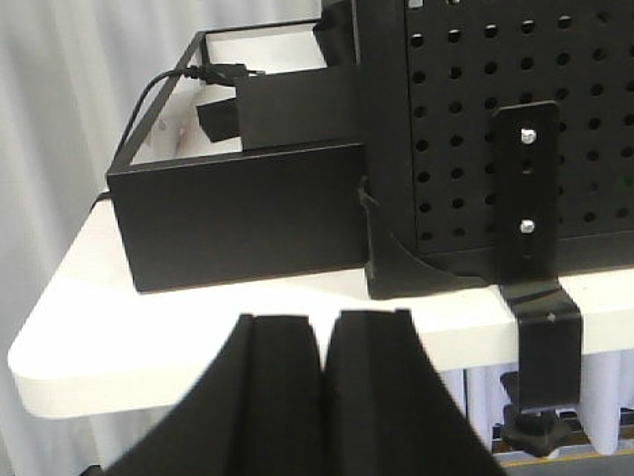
how far is the clamp bracket at column 531, row 256 from the black box at column 245, row 182 in real life
(in m) Roughly is fine.

0.15

Which one is deeper in the image, the black box at column 245, row 182 or point column 31, row 429?

point column 31, row 429

Next, the distance between point column 104, row 239 and the white table at column 176, row 331. (in m) Roughly is fine.

0.13

